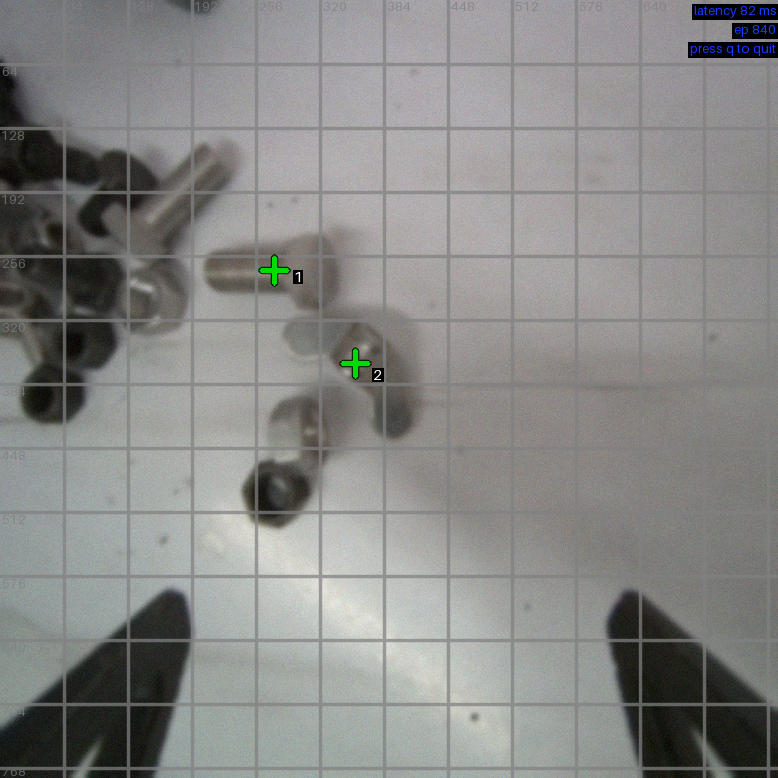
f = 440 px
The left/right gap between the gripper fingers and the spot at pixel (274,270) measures 4.2 centimeters to the left.
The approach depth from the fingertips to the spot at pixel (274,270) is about 9.3 centimeters.
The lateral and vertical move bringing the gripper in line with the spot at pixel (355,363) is 1.3 centimeters to the left and 2.2 centimeters up.
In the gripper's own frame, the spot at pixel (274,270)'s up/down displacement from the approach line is 4.7 centimeters up.
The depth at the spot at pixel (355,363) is 14.9 centimeters.
